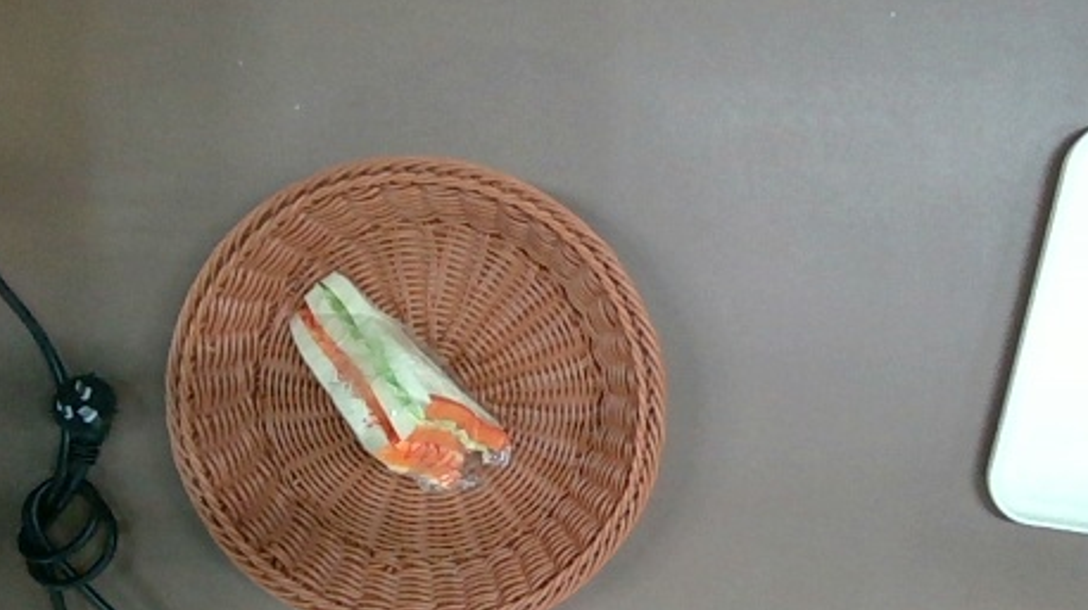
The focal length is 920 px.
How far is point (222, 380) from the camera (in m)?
0.552
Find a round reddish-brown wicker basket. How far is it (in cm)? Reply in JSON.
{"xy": [492, 271], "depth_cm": 57.2}
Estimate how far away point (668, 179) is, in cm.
58.6
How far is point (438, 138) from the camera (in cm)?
57.7
